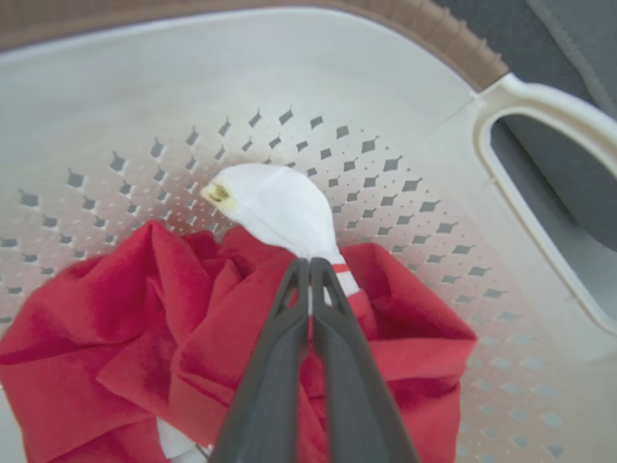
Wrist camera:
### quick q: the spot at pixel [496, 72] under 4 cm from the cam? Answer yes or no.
no

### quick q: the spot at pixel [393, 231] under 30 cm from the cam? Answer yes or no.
yes

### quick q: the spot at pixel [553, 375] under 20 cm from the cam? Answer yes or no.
yes

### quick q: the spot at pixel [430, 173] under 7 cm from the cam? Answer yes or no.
no

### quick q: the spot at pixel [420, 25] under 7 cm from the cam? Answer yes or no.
no

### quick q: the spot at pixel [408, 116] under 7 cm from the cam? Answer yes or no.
no

